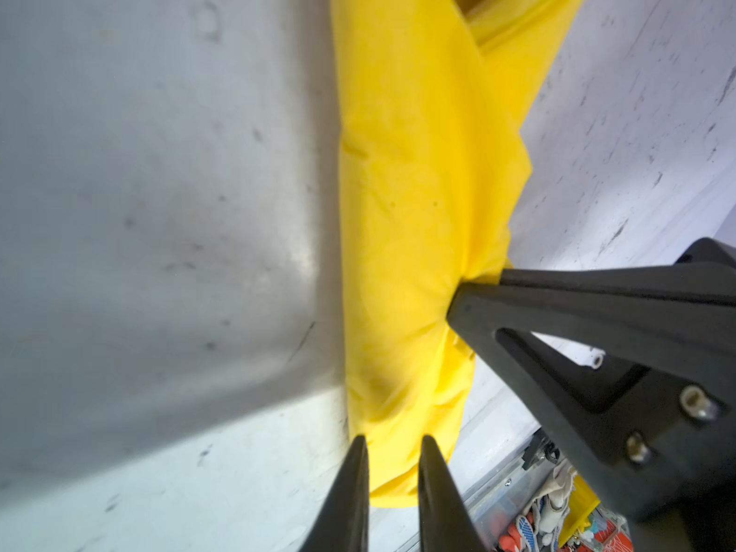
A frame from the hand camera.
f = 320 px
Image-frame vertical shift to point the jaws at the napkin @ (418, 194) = up
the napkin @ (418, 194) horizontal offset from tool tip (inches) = 0.2 right
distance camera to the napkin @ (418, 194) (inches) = 2.7
